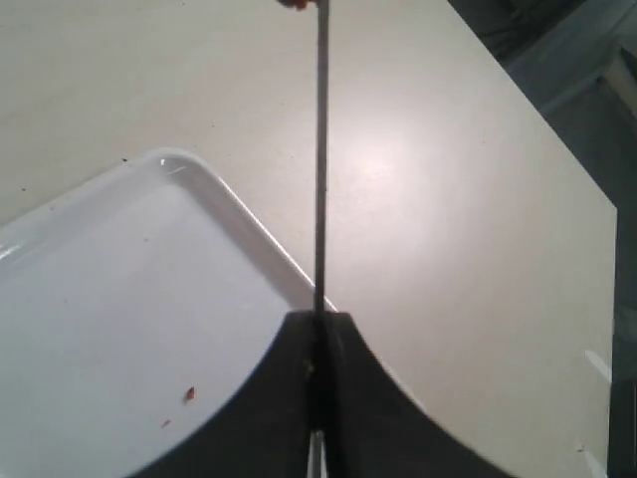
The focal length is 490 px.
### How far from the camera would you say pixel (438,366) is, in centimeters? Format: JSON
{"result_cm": 35.7}

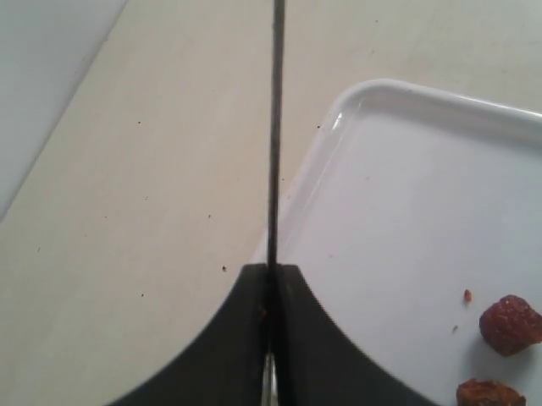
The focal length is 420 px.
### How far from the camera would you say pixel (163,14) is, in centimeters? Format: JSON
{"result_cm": 38.2}

